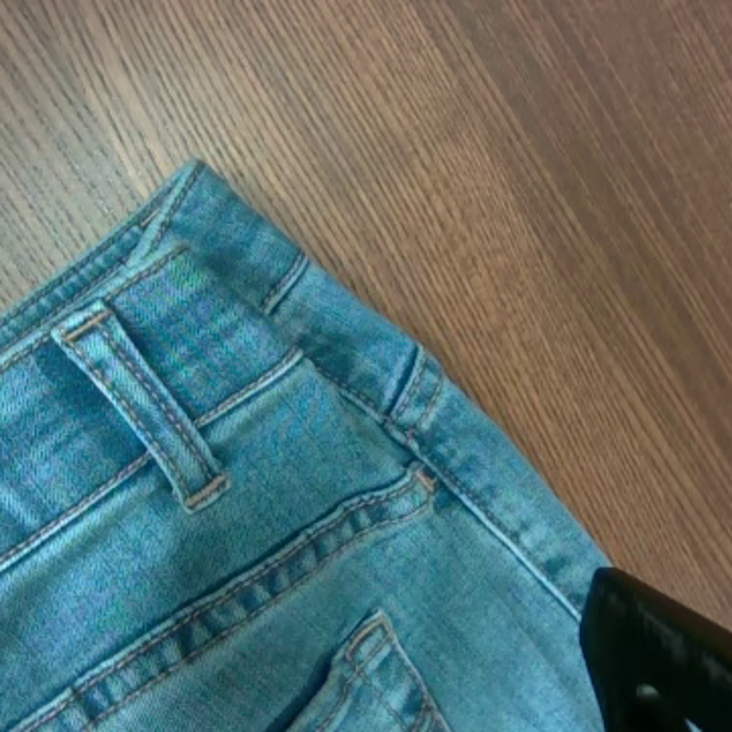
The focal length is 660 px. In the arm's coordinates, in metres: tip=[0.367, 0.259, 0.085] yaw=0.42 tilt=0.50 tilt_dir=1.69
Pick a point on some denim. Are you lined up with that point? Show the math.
Denim: at (259, 541)
Spot straight below the gripper: (225, 495)
Error right in the picture ≈ 0.010 m
Error up in the picture ≈ -0.013 m
Picture right, in the arm's axes = (cos(yaw), sin(yaw)) = (cos(0.42), sin(0.42)) = (0.913, 0.408)
Picture up, in the arm's axes = (-sin(yaw), cos(yaw)) = (-0.408, 0.913)
Move = error right × picture right + error up × picture up = 0.010 × (0.913, 0.408) + (-0.013) × (-0.408, 0.913) = (0.014, -0.008) m
Target = tip + move = (0.367, 0.259) + (0.014, -0.008) = (0.381, 0.251) m
Distance to move = √(0.014² + (-0.008)²) = 0.016 m
Lined up (within 0.02 m)? 0.016 < 0.02, so yes
